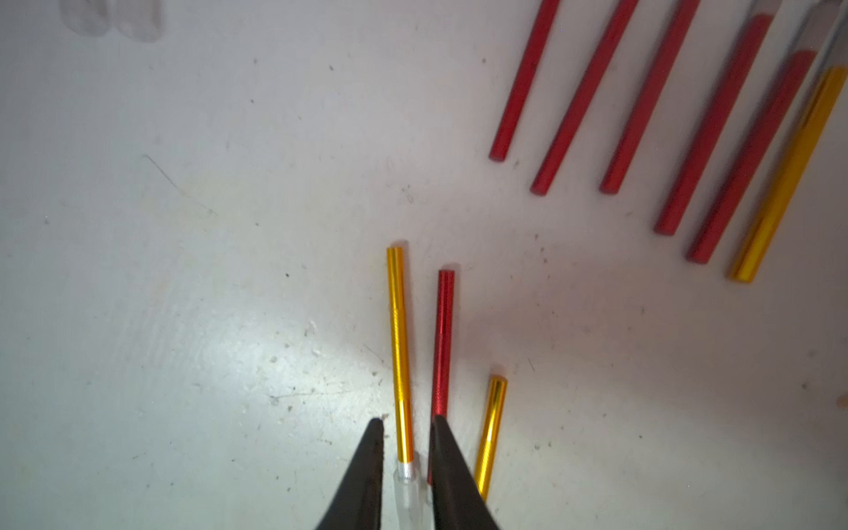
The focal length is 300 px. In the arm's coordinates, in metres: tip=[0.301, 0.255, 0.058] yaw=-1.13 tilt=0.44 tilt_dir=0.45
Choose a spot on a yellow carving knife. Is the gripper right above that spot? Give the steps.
Yellow carving knife: pixel (398, 343)
Where the gripper would land: (412, 376)
Error right in the image ≈ -0.006 m
Error up in the image ≈ 0.015 m
Image right, in the arm's axes = (cos(yaw), sin(yaw)) = (cos(-1.13), sin(-1.13)) = (0.427, -0.904)
Image up, in the arm's axes = (-sin(yaw), cos(yaw)) = (0.904, 0.427)
Move = error right * image right + error up * image up = -0.006 * (0.427, -0.904) + 0.015 * (0.904, 0.427) = (0.011, 0.012) m
Target = tip + move = (0.301, 0.255) + (0.011, 0.012) = (0.312, 0.267) m
Length of the move = sqrt(0.011^2 + 0.012^2) = 0.016 m
Lined up (within 0.02 m)? 0.016 < 0.02, so yes
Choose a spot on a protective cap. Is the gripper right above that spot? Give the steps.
Protective cap: pixel (407, 497)
Where the gripper would land: (412, 376)
Error right in the image ≈ -0.001 m
Error up in the image ≈ -0.059 m
Image right, in the arm's axes = (cos(yaw), sin(yaw)) = (cos(-1.13), sin(-1.13)) = (0.427, -0.904)
Image up, in the arm's axes = (-sin(yaw), cos(yaw)) = (0.904, 0.427)
Move = error right * image right + error up * image up = -0.001 * (0.427, -0.904) + (-0.059) * (0.904, 0.427) = (-0.054, -0.024) m
Target = tip + move = (0.301, 0.255) + (-0.054, -0.024) = (0.247, 0.231) m
Length of the move = sqrt((-0.054)^2 + (-0.024)^2) = 0.059 m
Lined up (within 0.02 m)? 0.059 >= 0.02, so no
